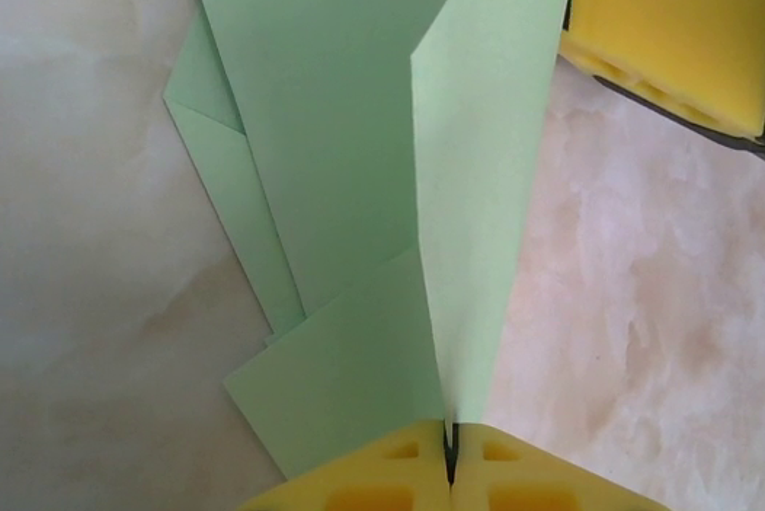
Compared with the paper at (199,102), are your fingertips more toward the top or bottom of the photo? The fingertips are closer to the bottom edge than the paper at (199,102).
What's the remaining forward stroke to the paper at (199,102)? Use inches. 0.8 in in the pointing direction.
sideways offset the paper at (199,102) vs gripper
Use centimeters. Roughly 4.0 cm to the left for the paper at (199,102).
